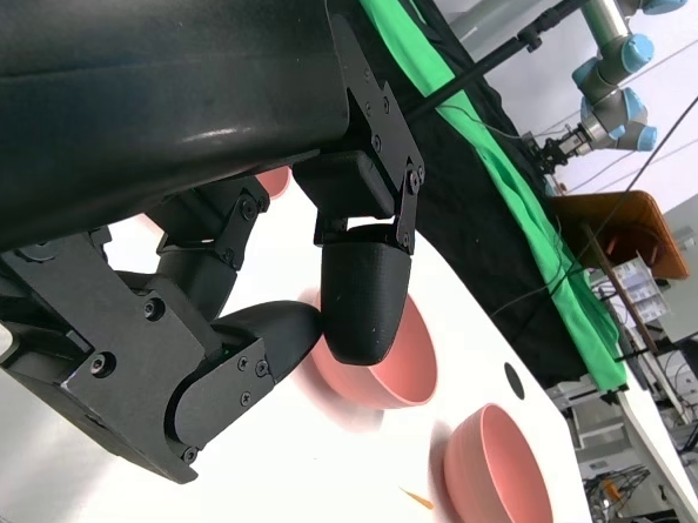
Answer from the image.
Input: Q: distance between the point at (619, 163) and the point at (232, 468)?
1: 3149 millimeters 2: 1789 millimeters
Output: 2
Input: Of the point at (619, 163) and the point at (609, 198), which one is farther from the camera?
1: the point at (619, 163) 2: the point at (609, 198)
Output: 1
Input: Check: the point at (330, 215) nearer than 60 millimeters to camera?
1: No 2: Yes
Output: 1
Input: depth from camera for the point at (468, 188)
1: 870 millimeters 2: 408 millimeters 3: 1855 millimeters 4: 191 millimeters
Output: 1
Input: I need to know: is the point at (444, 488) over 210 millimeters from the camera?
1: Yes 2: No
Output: 1
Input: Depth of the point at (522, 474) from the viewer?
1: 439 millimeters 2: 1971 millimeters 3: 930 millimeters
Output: 1
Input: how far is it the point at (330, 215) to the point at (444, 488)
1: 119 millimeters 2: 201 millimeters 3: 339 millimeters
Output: 3
